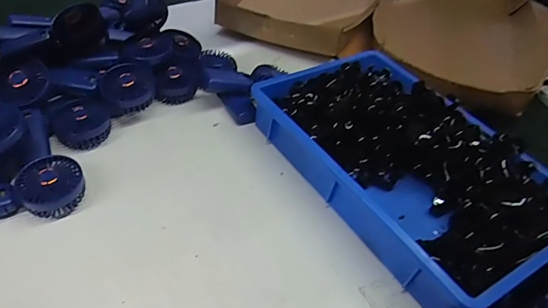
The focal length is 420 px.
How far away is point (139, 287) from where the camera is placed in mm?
497

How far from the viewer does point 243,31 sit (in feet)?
3.121

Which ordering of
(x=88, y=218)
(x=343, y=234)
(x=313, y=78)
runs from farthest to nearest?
(x=313, y=78)
(x=343, y=234)
(x=88, y=218)

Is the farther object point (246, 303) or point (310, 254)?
point (310, 254)

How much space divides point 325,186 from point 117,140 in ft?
1.110

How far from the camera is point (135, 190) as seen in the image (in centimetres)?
60.9

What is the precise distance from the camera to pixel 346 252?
23.57 inches

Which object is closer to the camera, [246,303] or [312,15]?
[246,303]

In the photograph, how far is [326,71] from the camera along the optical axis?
0.766 metres

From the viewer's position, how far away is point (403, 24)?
128.3cm

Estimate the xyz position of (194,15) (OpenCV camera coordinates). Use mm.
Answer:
(-187, -322, 974)

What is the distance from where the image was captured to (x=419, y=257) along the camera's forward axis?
0.521m

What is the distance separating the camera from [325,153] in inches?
24.10

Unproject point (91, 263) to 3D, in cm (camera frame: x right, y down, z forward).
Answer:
(-23.3, 14.0, 51.4)

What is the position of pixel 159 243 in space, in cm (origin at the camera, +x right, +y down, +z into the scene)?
(-15.3, 12.0, 54.8)

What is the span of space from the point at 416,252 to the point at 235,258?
220 millimetres

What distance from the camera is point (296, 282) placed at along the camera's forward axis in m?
0.554

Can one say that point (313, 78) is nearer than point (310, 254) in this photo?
No

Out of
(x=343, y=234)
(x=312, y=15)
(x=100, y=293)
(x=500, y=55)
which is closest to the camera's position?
(x=100, y=293)

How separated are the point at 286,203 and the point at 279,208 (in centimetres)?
1.7

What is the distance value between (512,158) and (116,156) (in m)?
0.589

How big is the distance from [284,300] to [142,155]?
1.039ft

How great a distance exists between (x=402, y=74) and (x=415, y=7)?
495 millimetres
